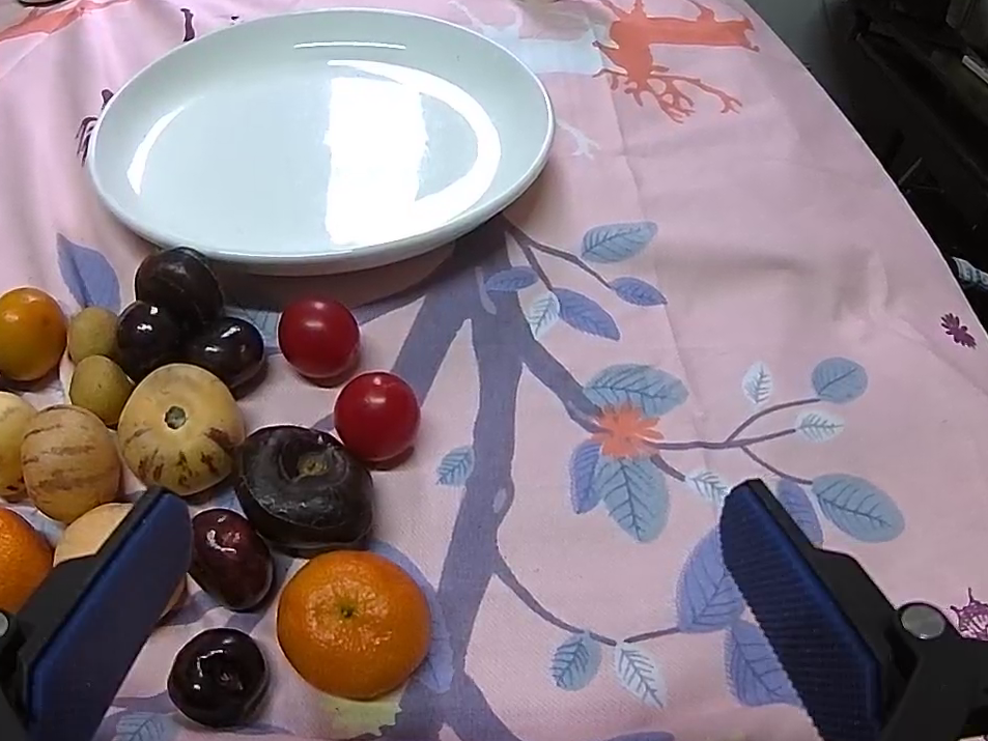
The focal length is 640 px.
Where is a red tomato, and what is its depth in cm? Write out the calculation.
Location: (376, 414)
Edge pixels: (376, 371), (376, 462)
Size in the image = 462 − 371 = 91 px
True size ≈ 3.2 cm
Distance from the camera = focal length × true size / size in the image = 640 × 3.2 / 91 = 22.5 cm
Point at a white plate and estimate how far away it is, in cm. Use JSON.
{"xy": [319, 142], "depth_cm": 34.8}
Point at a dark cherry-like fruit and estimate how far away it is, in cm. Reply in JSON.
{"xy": [221, 680], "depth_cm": 14.8}
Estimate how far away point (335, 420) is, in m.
0.220
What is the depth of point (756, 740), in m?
0.144
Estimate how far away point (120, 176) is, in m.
0.299
